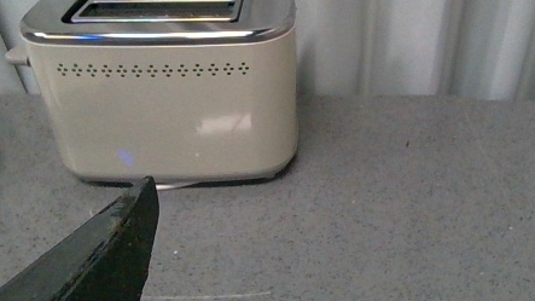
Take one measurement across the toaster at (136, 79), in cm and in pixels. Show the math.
Real span ≈ 23.7 cm
Endpoints: (36, 79), (295, 79)
Span in the image = 295 − 36 = 259 px
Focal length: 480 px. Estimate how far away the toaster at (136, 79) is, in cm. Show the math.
Depth = focal length × real span / span in the image = 480 × 23.7 / 259 = 43.9 cm
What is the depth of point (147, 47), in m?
0.412
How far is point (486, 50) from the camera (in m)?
0.674
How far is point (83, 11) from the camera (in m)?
0.447
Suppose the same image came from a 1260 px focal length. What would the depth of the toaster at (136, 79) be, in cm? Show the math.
Depth = focal length × real span / span in the image = 1260 × 23.7 / 259 = 115.3 cm
